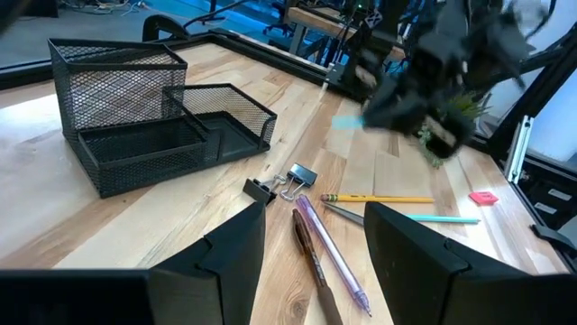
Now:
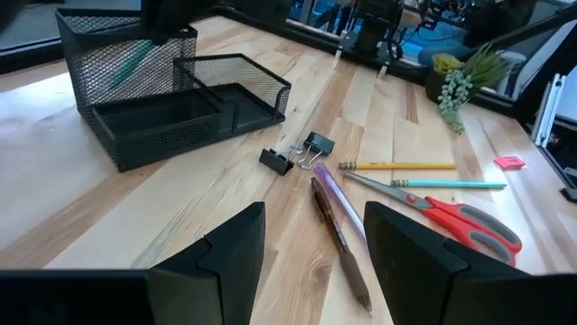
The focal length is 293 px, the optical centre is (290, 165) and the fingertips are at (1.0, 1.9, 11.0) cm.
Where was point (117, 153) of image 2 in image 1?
[100, 180]
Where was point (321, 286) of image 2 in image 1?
[298, 321]
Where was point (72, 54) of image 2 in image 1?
[62, 80]
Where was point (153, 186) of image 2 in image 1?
[136, 213]
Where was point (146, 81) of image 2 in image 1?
[133, 108]
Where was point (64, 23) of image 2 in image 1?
[56, 52]
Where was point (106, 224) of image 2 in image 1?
[85, 252]
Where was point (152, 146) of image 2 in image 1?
[136, 173]
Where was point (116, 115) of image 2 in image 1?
[101, 141]
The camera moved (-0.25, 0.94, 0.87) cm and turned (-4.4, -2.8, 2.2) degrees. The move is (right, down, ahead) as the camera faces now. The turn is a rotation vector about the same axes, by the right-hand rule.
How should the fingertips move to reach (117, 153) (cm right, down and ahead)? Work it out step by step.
Match in image 1: (100, 180)
Lens distortion: small
With the camera's turn undone = (100, 180) rotated by (4.4, 2.8, -2.2) degrees = (120, 164)
Shift in y = 164 − 153 = 11 px
Pixels from centre = 164 − 165 = -1 px
Depth = (focal length × move down − pixels from centre × move ahead) ÷ shift = (293 × 0.94 − (-1) × 0.87) ÷ 11 = (275.42 − (-0.87)) ÷ 11 = 276.29 ÷ 11 = 25.1 cm
Right of the camera = (x − centre x) × depth ÷ focal length = (117 − 290) × 25.1 ÷ 293 = -14.8 cm
Down from the camera = (y − centre y) × depth ÷ focal length = (153 − 165) × 25.1 ÷ 293 = -1.0 cm
Offset = (right, down, depth) − fingertips = (-14.8, -1.0, 25.1) − (1.0, 1.9, 11.0) = (-15.8, -2.9, 14.1) cm
Would closing now pinch that exact spot? no
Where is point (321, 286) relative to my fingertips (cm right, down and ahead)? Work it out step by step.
Match in image 1: (298, 321)
Lens distortion: small
With the camera's turn undone = (298, 321) rotated by (4.4, 2.8, -2.2) degrees = (317, 293)
Shift in y = 293 − 286 = 7 px, too small to triangulate
Depth ≈ 21.9 cm
Right of the camera = (x − centre x) × depth ÷ focal length = (321 − 290) × 21.9 ÷ 293 = 2.3 cm
Down from the camera = (y − centre y) × depth ÷ focal length = (286 − 165) × 21.9 ÷ 293 = 9.0 cm
Offset = (right, down, depth) − fingertips = (2.3, 9.0, 21.9) − (1.0, 1.9, 11.0) = (1.3, 7.1, 10.9) cm
Would closing now pinch that exact spot? no
